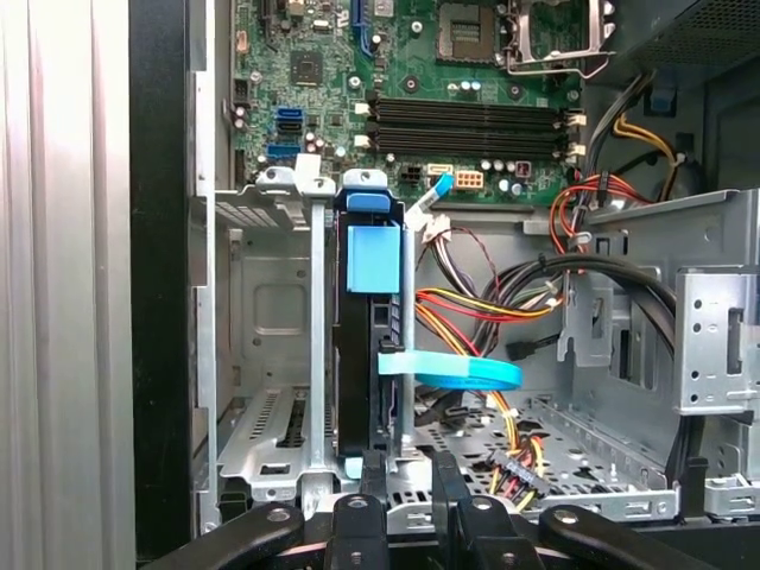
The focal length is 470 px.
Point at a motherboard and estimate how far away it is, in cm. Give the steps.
Location: (394, 86)
Opposite edges: (232, 102), (578, 102)
Apparent size = 578 - 232 = 346 px
Actual size ~ 24.1 cm
Depth = focal length * actual size / apparent size = 470 * 24.1 / 346 = 32.7 cm
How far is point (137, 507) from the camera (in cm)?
16.2
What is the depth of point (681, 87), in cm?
35.1
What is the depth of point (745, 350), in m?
0.20
